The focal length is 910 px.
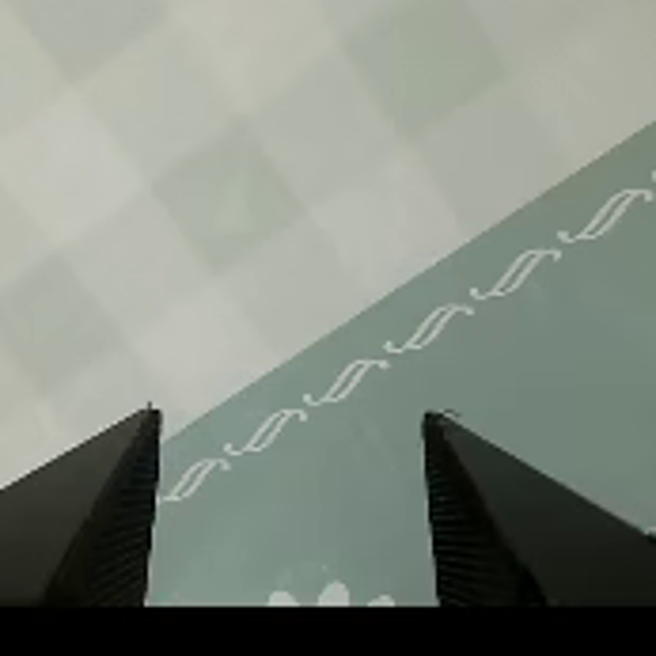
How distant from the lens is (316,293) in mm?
316

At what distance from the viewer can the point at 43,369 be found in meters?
0.32

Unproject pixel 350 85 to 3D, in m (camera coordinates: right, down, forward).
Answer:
(0.007, -0.079, 0.293)

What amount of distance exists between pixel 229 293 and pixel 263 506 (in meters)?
0.08

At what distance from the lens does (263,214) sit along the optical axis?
1.007ft

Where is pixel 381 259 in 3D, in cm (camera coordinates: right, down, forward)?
(1.8, -2.3, 31.2)

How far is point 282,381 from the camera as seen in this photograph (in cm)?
32.7

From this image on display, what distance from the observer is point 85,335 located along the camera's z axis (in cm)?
32.0

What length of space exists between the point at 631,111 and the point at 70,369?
0.692 ft

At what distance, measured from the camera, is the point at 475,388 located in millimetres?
328

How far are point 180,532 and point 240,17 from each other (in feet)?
0.62

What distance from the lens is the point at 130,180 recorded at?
30.3 centimetres

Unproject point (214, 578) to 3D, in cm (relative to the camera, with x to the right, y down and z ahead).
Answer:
(-4.4, 9.6, 35.3)

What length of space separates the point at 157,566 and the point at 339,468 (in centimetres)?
8.1

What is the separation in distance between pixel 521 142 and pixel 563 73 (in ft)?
0.08

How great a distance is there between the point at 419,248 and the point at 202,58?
95 mm

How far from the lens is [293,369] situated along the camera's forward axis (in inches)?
12.80

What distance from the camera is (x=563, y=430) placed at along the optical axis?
0.33m
